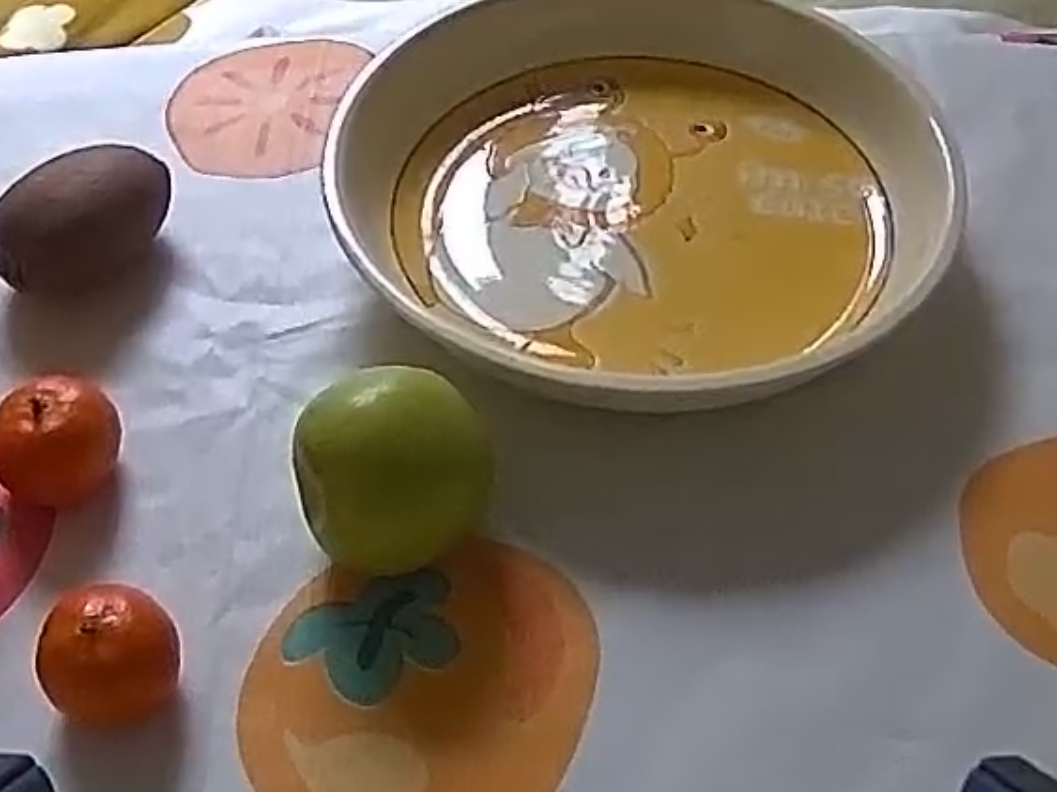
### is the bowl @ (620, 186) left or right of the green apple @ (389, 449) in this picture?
right

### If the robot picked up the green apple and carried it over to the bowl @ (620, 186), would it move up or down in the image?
up

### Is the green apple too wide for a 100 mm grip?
nope

